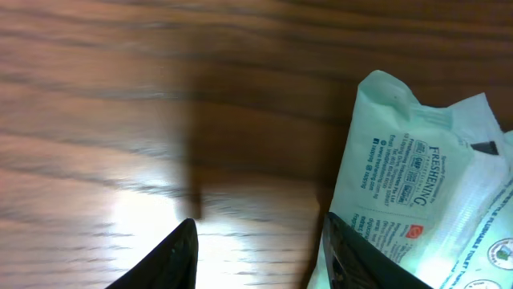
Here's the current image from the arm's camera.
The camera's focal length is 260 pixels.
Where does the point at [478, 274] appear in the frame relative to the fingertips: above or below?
Below.
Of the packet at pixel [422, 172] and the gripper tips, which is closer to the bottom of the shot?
The gripper tips.
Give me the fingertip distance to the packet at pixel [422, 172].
69 millimetres.
